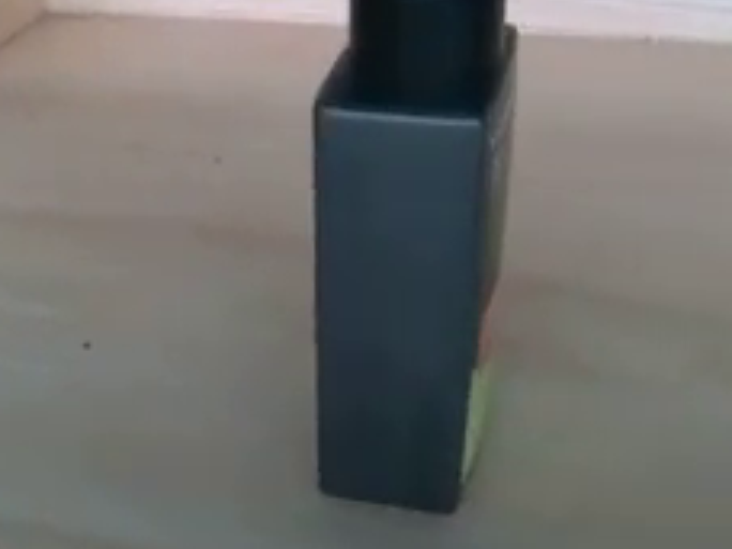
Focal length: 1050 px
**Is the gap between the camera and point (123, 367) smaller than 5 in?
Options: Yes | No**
No

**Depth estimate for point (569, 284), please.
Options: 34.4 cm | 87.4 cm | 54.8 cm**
34.4 cm

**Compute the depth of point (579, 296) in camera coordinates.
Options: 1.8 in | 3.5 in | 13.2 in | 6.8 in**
13.2 in

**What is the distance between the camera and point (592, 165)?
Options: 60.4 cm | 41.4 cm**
41.4 cm

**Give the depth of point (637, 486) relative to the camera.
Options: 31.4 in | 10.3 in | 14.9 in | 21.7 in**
10.3 in

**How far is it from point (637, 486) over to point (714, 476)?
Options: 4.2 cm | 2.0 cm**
2.0 cm

